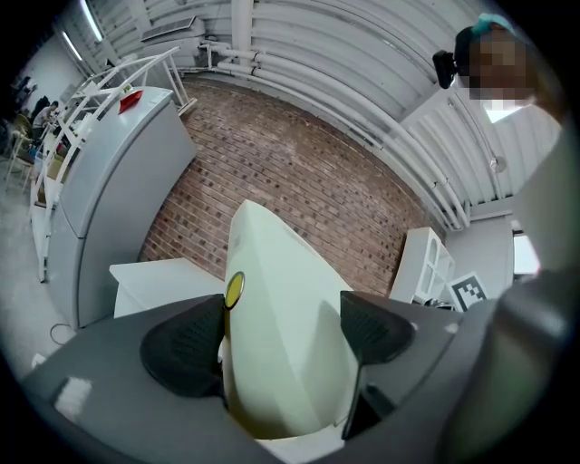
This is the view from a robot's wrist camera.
the spot at (215, 287) further than 30 centimetres from cam
Return a boolean. Answer: True
Compute the norm of the vector from the spot at (328, 252) to the spot at (296, 224). Measure in centimetres. Answer: 34
Depth reading at the spot at (217, 264) in centimetres? Answer: 90
Can you tell if the spot at (382, 255) is closer to the camera than the spot at (196, 259)? Return a boolean. Answer: False
